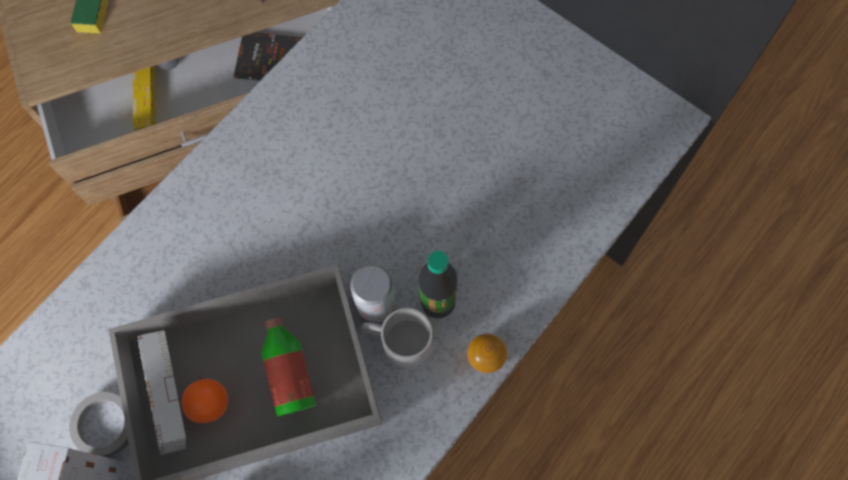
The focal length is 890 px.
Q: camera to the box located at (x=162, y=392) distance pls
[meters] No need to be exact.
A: 1.4 m
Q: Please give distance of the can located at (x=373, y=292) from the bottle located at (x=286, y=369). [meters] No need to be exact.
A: 0.2 m
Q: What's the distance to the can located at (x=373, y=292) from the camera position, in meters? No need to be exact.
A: 1.4 m
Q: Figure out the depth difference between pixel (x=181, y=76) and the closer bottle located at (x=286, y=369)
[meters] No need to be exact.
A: 0.7 m
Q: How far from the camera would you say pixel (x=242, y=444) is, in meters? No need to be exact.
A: 1.4 m
